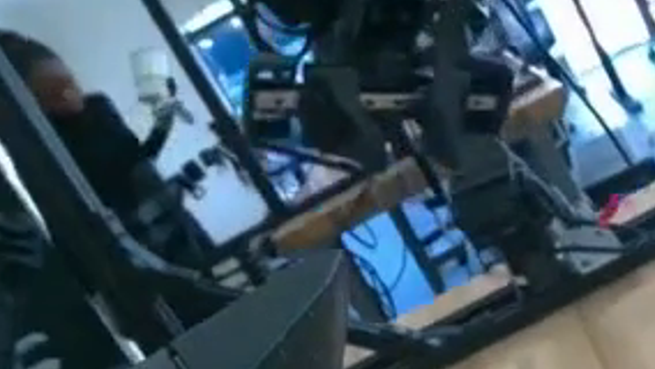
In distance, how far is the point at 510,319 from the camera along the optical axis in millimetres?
725

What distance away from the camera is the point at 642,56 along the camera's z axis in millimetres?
4101

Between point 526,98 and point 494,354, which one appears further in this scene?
point 526,98

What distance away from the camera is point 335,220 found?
5.483 feet

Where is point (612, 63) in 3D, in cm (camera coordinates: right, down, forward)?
(164.5, -70.3, 412.3)

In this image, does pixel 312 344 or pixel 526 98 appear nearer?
pixel 312 344

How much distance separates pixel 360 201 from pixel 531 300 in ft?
3.171

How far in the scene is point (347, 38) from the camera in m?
0.506

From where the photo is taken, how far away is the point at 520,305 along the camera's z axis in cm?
72.7

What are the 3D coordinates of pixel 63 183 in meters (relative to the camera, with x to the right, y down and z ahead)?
(-0.231, -0.002, 0.727)

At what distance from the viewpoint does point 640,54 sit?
13.466ft

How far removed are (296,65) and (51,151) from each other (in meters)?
0.332

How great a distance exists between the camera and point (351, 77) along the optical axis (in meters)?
0.481

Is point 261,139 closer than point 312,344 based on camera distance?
No

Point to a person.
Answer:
[56,98]

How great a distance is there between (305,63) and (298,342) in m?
0.405

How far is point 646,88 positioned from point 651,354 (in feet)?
12.187

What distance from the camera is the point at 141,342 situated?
0.758 metres
